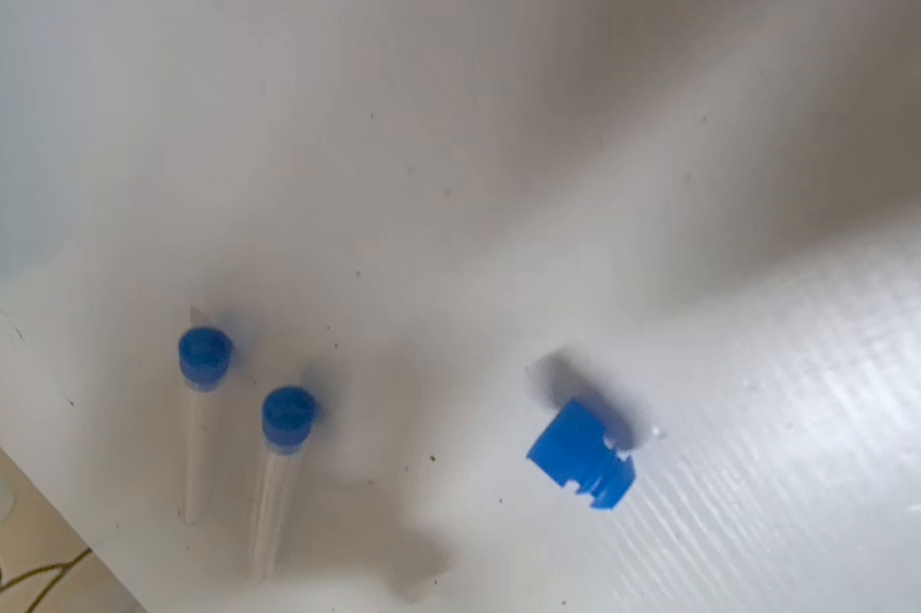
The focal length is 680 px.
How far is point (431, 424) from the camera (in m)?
0.19
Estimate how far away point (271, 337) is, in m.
0.21
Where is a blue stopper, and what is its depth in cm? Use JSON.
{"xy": [573, 454], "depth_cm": 13.7}
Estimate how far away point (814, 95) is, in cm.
9.3
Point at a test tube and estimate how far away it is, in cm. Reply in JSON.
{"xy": [205, 350], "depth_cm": 22.1}
